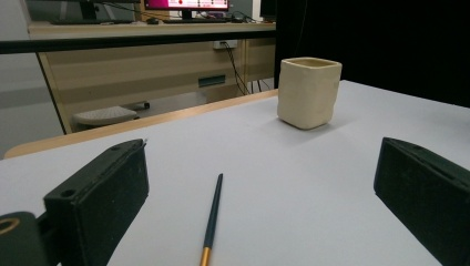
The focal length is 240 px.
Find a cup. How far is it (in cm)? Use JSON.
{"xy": [310, 74], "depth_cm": 36.4}
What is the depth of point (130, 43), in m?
1.004
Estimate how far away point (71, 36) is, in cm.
108.2
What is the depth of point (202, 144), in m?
0.369
